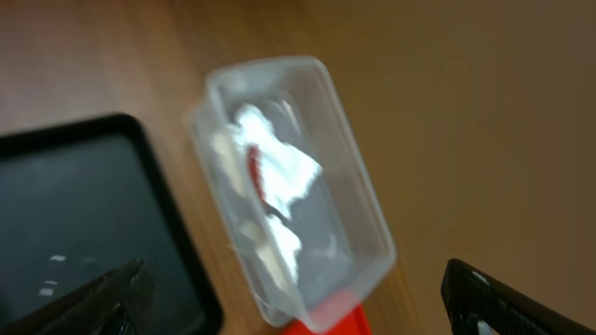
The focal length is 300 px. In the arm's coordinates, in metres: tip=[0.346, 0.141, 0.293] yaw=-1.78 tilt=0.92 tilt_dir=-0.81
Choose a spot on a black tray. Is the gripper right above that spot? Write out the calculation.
Black tray: pixel (89, 218)
Spot straight below the gripper: (130, 254)
Error right in the image: about -0.045 m
Error up in the image: about 0.038 m
Image right, in the arm's axes = (cos(yaw), sin(yaw)) = (cos(-1.78), sin(-1.78)) = (-0.208, -0.978)
Image up, in the arm's axes = (-sin(yaw), cos(yaw)) = (0.978, -0.208)
Move = error right * image right + error up * image up = -0.045 * (-0.208, -0.978) + 0.038 * (0.978, -0.208) = (0.047, 0.036) m
Goal = tip + move = (0.346, 0.141) + (0.047, 0.036) = (0.393, 0.177) m
Distance to move = sqrt(0.047^2 + 0.036^2) = 0.059 m
Lined up (within 0.02 m)? 0.059 >= 0.02, so no
